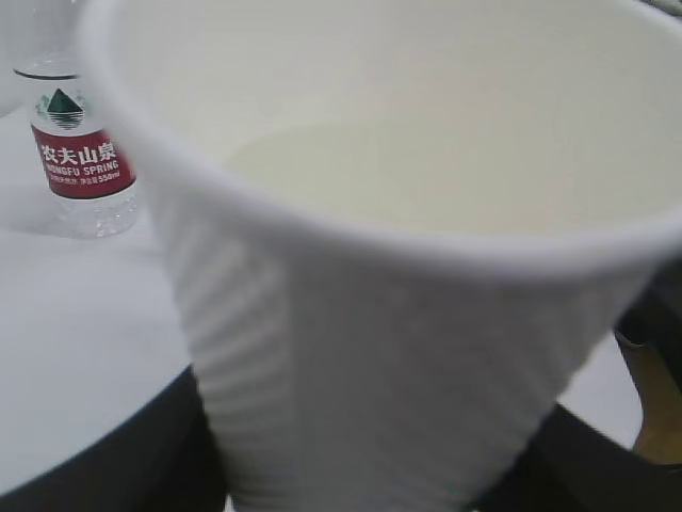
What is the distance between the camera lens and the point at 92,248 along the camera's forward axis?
1.271ft

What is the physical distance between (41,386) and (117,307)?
0.067m

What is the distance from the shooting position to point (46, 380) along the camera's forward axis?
291 mm

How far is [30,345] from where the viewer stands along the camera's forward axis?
1.022 ft

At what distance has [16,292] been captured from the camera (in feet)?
1.139

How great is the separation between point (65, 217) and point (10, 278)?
0.208 ft

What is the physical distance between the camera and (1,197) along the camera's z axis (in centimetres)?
43.9

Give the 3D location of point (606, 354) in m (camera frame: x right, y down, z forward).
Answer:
(0.168, 0.073, 0.333)

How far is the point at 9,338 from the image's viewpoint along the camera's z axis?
0.315 meters

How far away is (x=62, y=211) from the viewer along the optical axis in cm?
40.1

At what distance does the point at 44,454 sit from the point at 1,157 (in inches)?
13.59

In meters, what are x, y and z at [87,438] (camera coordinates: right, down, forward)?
(-0.127, 0.100, 0.265)

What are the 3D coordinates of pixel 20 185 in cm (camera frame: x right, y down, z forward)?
(-27.5, -4.6, 45.4)

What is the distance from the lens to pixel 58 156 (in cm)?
36.6

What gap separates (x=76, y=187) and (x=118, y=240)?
4.8 centimetres

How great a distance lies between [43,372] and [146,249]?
0.119 m

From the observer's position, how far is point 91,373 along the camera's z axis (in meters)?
0.296

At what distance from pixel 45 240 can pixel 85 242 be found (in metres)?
0.030

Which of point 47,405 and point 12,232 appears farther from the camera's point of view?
point 12,232
